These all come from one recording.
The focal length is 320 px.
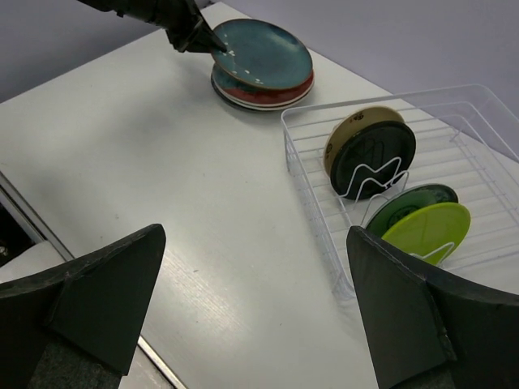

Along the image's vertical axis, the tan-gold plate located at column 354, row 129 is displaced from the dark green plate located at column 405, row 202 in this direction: up.
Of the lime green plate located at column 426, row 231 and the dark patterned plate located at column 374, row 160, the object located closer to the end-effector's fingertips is the lime green plate.
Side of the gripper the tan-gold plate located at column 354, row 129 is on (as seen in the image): right
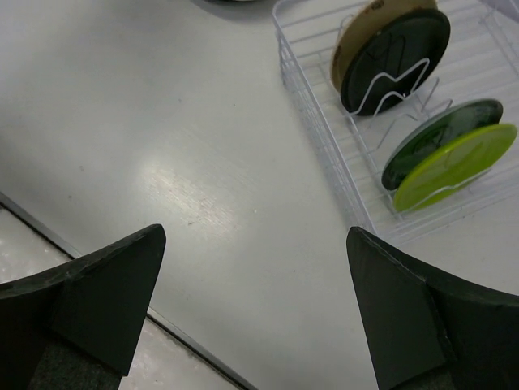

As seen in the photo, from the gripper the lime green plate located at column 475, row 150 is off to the right.
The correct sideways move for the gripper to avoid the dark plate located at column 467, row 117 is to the left.
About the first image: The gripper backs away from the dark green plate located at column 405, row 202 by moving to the left.
